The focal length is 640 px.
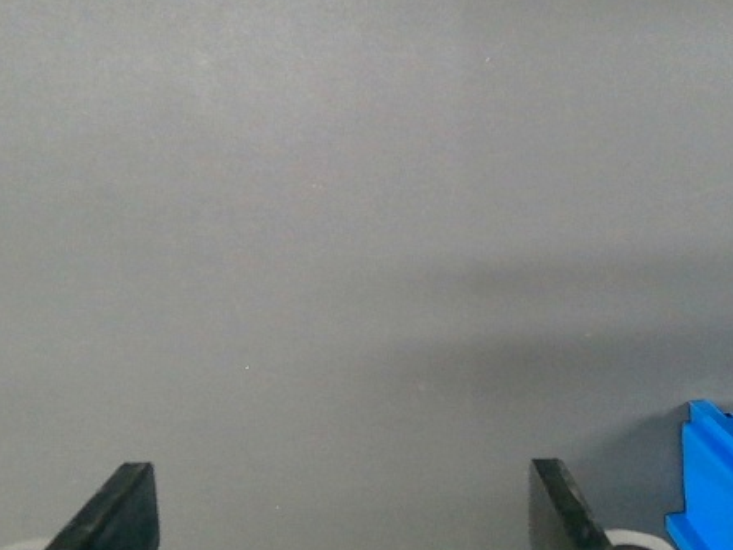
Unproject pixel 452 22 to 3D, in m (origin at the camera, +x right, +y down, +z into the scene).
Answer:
(0.069, -0.204, 0.509)

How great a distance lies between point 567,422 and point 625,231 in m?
0.184

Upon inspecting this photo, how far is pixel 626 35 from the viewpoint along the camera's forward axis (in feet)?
1.660

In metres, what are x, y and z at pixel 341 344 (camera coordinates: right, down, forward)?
(-0.022, 0.063, 0.578)

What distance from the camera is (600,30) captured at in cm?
50.6

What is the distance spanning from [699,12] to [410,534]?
530mm

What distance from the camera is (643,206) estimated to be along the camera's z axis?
1.768 feet

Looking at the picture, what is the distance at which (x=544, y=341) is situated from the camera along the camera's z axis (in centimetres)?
57.1

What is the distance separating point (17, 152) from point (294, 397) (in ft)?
1.049

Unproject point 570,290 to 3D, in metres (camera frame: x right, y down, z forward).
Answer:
(0.180, 0.014, 0.559)

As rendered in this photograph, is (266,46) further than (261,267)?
No

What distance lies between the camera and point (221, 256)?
56.2 centimetres

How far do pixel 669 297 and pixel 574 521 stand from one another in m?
0.494

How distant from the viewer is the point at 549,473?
139mm

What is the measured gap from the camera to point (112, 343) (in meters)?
0.585

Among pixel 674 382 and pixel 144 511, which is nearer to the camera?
pixel 144 511

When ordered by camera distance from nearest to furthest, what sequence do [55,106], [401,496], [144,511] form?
[144,511] < [55,106] < [401,496]

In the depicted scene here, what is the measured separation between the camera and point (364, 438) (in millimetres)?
599

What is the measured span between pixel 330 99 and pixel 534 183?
0.610 ft

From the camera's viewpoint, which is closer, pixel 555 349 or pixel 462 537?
pixel 555 349

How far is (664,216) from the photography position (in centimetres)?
54.0

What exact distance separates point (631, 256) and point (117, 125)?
0.454m

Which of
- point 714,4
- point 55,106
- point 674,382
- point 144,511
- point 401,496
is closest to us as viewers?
point 144,511
